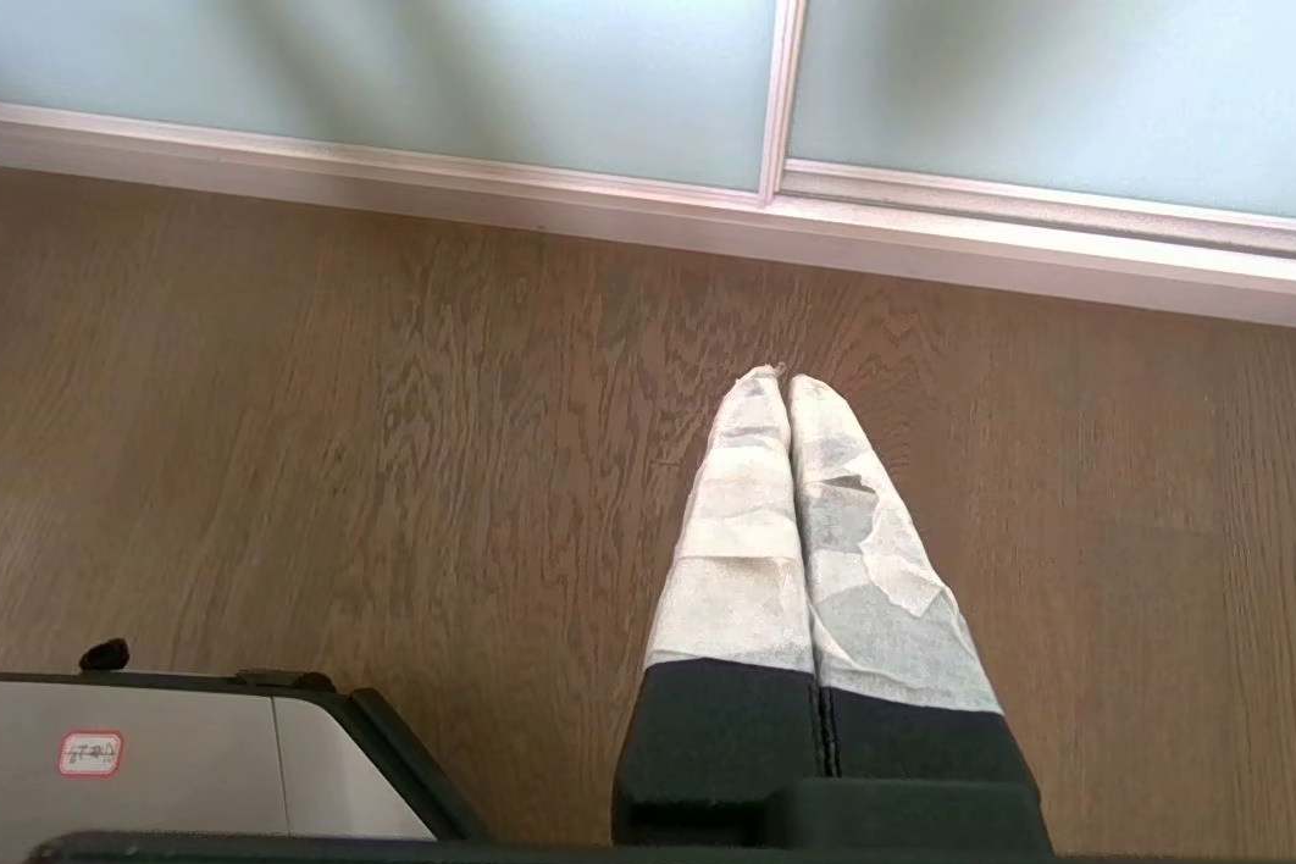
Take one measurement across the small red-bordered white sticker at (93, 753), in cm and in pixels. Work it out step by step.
True span ≈ 3.3 cm
Opposite edges: (60, 753), (121, 753)
Span in the image = 121 − 60 = 61 px
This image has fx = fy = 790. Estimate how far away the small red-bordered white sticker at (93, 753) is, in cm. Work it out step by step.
Distance from the camera = focal length × true span ÷ span in the image = 790 × 3.3 ÷ 61 = 42.7 cm
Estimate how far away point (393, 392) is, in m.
0.754
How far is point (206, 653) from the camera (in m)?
0.688
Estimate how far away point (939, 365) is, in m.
0.762
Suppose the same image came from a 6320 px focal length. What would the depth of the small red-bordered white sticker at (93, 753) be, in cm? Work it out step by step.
Distance from the camera = focal length × true span ÷ span in the image = 6320 × 3.3 ÷ 61 = 341.9 cm
